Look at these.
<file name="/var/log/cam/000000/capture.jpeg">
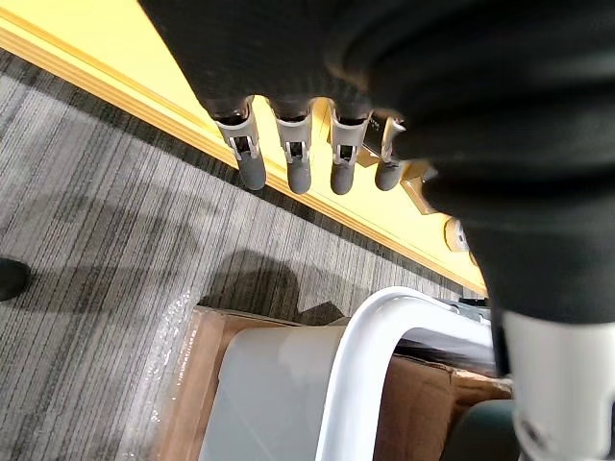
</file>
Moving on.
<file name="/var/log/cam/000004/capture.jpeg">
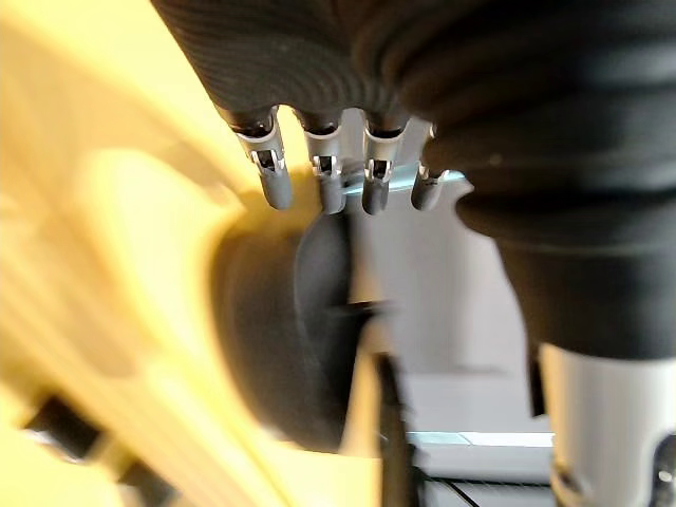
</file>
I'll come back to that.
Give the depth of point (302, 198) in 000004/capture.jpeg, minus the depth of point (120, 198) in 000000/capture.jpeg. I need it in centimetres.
-23.8 centimeters
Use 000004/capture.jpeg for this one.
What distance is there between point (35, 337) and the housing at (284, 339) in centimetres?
Roughly 11.7 centimeters
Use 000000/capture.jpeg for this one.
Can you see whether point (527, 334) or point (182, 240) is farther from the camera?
Point (182, 240)
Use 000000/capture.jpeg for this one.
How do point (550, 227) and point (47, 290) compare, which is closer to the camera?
Point (550, 227)
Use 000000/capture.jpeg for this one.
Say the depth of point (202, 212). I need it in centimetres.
Roughly 57.2 centimeters
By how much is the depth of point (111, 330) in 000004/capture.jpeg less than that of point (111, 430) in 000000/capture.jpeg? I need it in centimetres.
29.8 centimeters
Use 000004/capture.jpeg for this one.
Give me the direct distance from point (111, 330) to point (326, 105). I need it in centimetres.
Roughly 15.3 centimeters
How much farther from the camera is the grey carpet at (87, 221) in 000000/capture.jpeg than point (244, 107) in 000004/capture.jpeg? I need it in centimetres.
36.5 centimeters
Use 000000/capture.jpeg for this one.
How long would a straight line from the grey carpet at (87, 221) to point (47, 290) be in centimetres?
Roughly 11.5 centimeters
